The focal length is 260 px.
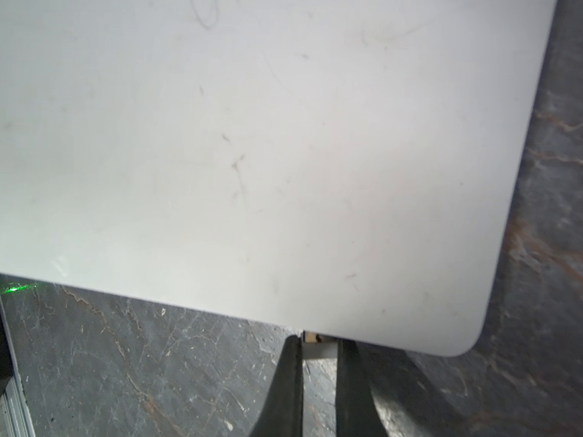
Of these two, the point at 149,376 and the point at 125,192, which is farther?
the point at 149,376

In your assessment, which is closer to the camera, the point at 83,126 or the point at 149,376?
the point at 83,126

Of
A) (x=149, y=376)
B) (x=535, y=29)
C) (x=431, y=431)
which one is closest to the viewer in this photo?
(x=535, y=29)

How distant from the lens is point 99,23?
0.254ft

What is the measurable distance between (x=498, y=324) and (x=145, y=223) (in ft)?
0.380

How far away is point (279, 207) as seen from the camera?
0.077m

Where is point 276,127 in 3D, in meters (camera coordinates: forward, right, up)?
(0.075, -0.004, 0.025)

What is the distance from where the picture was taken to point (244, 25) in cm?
7.3

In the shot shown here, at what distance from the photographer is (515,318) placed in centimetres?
7.6

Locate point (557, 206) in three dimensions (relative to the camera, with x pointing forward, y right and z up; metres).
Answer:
(0.071, 0.081, 0.003)

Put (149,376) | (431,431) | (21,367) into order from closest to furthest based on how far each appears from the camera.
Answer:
(431,431) → (149,376) → (21,367)

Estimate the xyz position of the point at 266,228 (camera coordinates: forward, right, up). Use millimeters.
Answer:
(79, -7, -3)

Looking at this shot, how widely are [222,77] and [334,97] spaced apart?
32 mm

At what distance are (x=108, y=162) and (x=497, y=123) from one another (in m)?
0.118

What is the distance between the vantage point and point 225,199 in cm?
7.9

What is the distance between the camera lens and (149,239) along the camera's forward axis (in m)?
0.083

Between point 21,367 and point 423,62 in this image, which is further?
point 21,367

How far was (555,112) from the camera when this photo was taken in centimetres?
7.1

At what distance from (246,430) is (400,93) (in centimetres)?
15.4

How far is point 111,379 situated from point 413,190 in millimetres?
233

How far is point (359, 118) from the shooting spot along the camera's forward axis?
0.238ft

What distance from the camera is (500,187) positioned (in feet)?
0.242

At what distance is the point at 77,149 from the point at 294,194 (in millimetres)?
67
